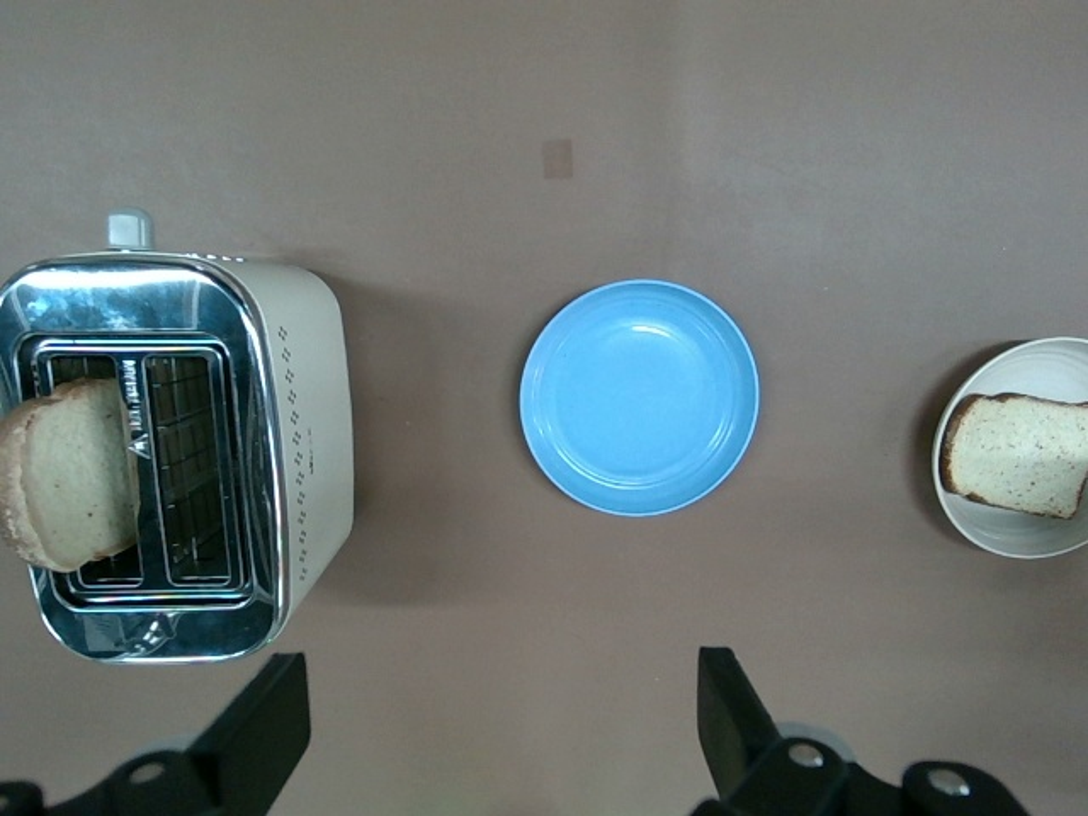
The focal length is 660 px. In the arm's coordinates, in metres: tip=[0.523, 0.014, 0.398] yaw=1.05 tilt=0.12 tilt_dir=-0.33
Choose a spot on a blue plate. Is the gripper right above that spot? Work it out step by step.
Blue plate: pixel (640, 381)
Going straight down, the gripper lands at: (525, 394)
Error right in the image ~ 0.097 m
Error up in the image ~ 0.006 m
Image right, in the arm's axes = (cos(yaw), sin(yaw)) = (cos(1.05), sin(1.05)) = (0.498, 0.867)
Image up, in the arm's axes = (-sin(yaw), cos(yaw)) = (-0.867, 0.498)
Move = error right * image right + error up * image up = 0.097 * (0.498, 0.867) + 0.006 * (-0.867, 0.498) = (0.043, 0.087) m
New position = tip + move = (0.523, 0.014) + (0.043, 0.087) = (0.566, 0.101) m
Distance to move = sqrt(0.043**2 + 0.087**2) = 0.097 m
Lined up (within 0.02 m)? 0.097 >= 0.02, so no
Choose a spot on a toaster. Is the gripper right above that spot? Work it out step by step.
Toaster: pixel (221, 349)
Going straight down, the gripper lands at: (525, 394)
Error right in the image ~ -0.167 m
Error up in the image ~ 0.059 m
Image right, in the arm's axes = (cos(yaw), sin(yaw)) = (cos(1.05), sin(1.05)) = (0.498, 0.867)
Image up, in the arm's axes = (-sin(yaw), cos(yaw)) = (-0.867, 0.498)
Move = error right * image right + error up * image up = -0.167 * (0.498, 0.867) + 0.059 * (-0.867, 0.498) = (-0.134, -0.115) m
New position = tip + move = (0.523, 0.014) + (-0.134, -0.115) = (0.389, -0.101) m
Distance to move = sqrt((-0.134)**2 + (-0.115)**2) = 0.177 m
Lined up (within 0.02 m)? 0.177 >= 0.02, so no
